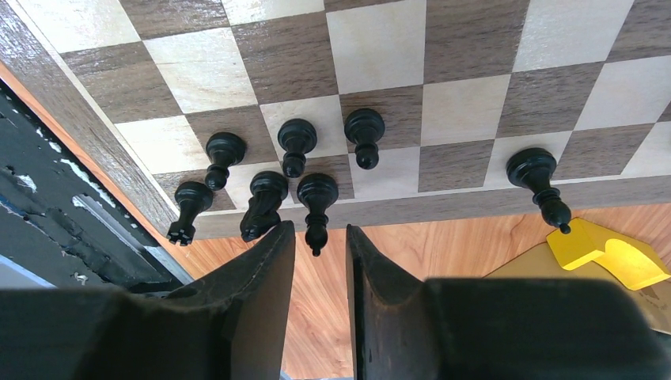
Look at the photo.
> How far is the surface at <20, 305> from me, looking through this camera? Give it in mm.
34 mm
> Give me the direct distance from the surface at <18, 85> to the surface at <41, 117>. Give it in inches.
0.7 in
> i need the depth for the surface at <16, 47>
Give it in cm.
11.4 cm
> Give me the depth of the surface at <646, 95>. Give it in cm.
12.5 cm
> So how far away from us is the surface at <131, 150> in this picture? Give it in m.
0.147 m
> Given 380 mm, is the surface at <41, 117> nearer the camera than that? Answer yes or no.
yes
